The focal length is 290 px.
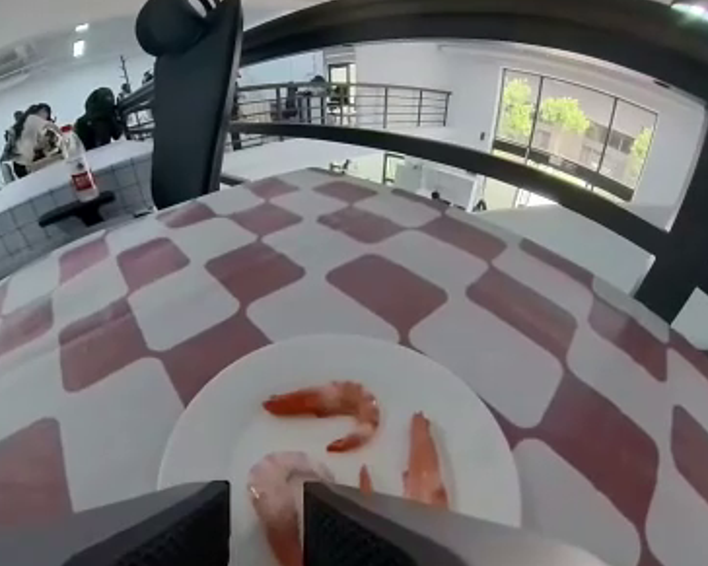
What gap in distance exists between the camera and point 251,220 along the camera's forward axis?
0.321 meters

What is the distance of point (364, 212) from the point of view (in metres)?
0.349

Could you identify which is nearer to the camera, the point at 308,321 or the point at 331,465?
the point at 331,465

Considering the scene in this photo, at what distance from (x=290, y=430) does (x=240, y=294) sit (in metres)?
0.119

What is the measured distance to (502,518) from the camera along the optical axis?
95 millimetres

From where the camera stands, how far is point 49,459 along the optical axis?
0.080m

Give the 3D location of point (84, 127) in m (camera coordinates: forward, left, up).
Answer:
(1.436, 1.748, 1.211)

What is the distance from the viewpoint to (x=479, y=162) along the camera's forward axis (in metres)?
0.415

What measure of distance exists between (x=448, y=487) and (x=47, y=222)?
103.3 centimetres

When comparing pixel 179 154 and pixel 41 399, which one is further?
pixel 179 154

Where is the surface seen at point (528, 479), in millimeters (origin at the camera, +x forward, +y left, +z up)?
(118, -88, -86)

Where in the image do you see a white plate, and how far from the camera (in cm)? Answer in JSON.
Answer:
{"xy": [218, 417], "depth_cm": 11.4}

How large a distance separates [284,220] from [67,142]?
2.576 ft

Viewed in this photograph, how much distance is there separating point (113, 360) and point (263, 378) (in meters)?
0.107

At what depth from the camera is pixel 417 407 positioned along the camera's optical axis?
0.446ft

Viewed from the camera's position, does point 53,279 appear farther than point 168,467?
Yes

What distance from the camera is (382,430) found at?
0.128 m

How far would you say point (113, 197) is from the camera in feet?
2.278

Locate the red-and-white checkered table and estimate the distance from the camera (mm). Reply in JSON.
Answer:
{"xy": [133, 339], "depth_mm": 158}
